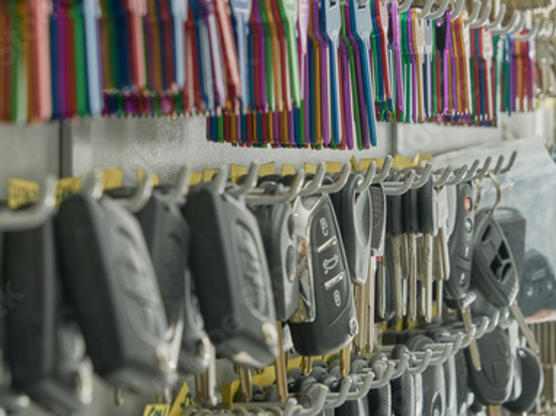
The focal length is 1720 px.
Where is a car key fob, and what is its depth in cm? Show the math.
Location: (114, 293)
Endpoints: (80, 192), (147, 392)
Size in pixels = √((147 − 80)² + (392 − 192)²) = 211 px
Real size ≈ 6.8 cm
Distance from the camera = focal length × real size ÷ size in pixels = 1720 × 6.8 ÷ 211 = 55.4 cm
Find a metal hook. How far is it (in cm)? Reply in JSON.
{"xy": [19, 216], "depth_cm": 55.1}
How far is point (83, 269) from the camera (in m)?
0.56
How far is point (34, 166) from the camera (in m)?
0.67
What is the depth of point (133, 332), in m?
0.56
